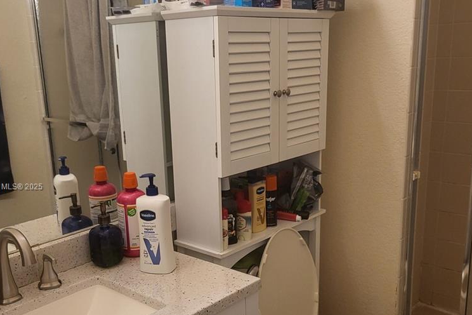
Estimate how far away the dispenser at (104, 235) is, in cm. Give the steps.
Edge pixels: (102, 202), (108, 268)
True size ≈ 18.3 cm
Size in pixels = √((108 − 102)² + (268 − 202)²) = 66 px
Focal length ≈ 530 px
Depth = focal length × true size / size in pixels = 530 × 18.3 / 66 = 147.0 cm
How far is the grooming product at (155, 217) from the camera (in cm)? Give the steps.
Edge pixels: (152, 173), (158, 274)
True size ≈ 26.8 cm
Size in pixels = √((158 − 152)² + (274 − 173)²) = 101 px
Depth = focal length × true size / size in pixels = 530 × 26.8 / 101 = 140.6 cm
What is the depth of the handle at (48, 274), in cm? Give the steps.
Edge pixels: (47, 255), (43, 291)
True size ≈ 9.3 cm
Size in pixels = √((47 − 43)² + (291 − 255)²) = 36 px
Depth = focal length × true size / size in pixels = 530 × 9.3 / 36 = 136.9 cm
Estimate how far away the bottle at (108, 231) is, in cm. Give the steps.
Edge pixels: (103, 202), (106, 268)
True size ≈ 18.4 cm
Size in pixels = √((106 − 103)² + (268 − 202)²) = 66 px
Depth = focal length × true size / size in pixels = 530 × 18.4 / 66 = 147.8 cm
